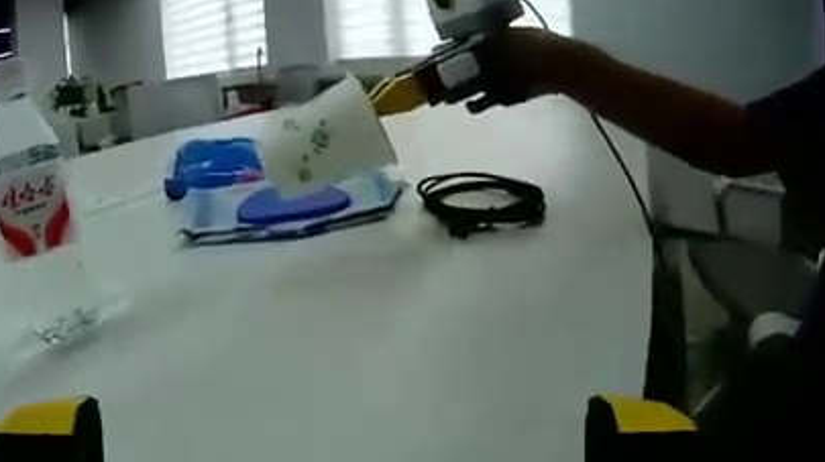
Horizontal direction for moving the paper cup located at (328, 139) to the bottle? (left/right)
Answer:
left
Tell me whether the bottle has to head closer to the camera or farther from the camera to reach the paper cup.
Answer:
farther
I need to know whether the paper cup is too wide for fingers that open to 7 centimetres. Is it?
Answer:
Nope
